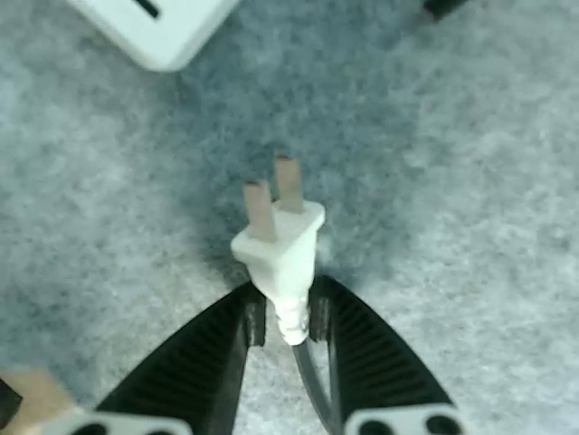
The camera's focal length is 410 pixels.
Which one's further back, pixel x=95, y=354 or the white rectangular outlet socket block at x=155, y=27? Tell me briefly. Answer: Pixel x=95, y=354 is further away.
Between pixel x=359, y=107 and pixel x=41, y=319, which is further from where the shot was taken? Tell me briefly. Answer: Pixel x=41, y=319, it's more distant.
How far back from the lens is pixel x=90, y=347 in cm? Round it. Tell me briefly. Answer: It's roughly 12 centimeters from the lens.
